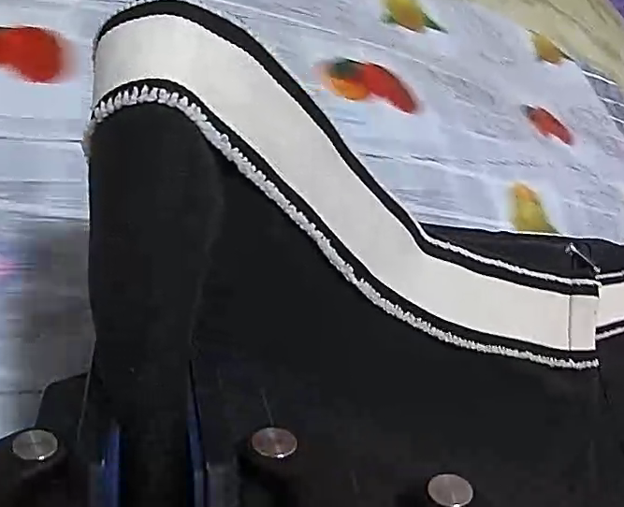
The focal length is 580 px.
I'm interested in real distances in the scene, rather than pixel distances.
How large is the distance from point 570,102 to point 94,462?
641 mm

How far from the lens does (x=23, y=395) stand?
7.03 inches

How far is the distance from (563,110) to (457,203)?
0.291m

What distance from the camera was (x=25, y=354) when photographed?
18.6 centimetres

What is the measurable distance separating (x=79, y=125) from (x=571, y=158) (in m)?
0.449

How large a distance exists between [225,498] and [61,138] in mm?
218

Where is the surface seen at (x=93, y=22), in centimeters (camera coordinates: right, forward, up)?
(-12.3, 29.7, 13.4)

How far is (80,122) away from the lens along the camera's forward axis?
254 millimetres

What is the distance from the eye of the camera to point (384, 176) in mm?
344

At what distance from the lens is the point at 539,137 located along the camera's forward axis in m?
0.497

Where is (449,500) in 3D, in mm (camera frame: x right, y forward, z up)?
(21, 74, -34)

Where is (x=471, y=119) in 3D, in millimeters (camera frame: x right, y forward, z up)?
(132, 443, 101)

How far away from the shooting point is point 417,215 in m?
0.341

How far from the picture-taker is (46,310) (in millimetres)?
199

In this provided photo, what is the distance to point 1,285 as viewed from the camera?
19.4 cm

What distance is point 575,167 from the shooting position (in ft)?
1.662

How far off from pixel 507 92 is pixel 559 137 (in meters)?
0.071
